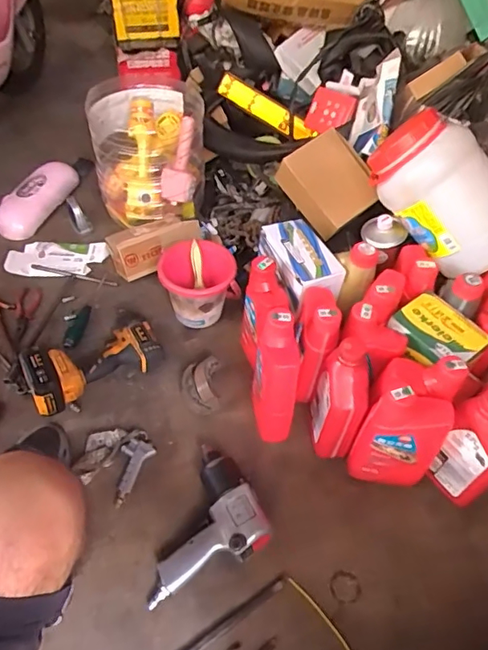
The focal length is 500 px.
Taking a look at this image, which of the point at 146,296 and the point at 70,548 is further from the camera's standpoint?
the point at 146,296

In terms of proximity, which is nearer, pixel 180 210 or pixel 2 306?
pixel 2 306

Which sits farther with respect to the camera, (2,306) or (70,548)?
(2,306)

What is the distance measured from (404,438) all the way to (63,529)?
52.5 cm

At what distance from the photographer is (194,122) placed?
44.09 inches

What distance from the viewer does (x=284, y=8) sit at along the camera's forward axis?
1287 mm

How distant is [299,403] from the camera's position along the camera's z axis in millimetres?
944

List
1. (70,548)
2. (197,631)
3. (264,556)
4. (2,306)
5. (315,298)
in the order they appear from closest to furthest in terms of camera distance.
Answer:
1. (70,548)
2. (197,631)
3. (264,556)
4. (315,298)
5. (2,306)

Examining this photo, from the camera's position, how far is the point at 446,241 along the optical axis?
881 mm

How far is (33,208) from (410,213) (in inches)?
35.20

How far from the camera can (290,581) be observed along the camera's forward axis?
740 mm

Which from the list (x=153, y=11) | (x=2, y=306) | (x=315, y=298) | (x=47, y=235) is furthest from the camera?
(x=153, y=11)

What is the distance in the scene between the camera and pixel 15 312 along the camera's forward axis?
105.3 cm

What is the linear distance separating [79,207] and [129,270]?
30.4 centimetres

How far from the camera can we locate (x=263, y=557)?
0.76 metres

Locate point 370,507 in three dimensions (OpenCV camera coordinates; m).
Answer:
(0.211, 0.306, 0.832)

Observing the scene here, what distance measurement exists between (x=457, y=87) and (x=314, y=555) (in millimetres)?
940

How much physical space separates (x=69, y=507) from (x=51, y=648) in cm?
43.9

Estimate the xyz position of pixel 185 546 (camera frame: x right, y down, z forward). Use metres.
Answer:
(-0.087, 0.333, 0.739)

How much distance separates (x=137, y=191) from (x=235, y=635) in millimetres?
891

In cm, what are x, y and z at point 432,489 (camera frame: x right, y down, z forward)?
(32.0, 28.1, 84.9)

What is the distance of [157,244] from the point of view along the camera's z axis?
3.555ft

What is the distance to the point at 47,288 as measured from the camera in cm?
111.6
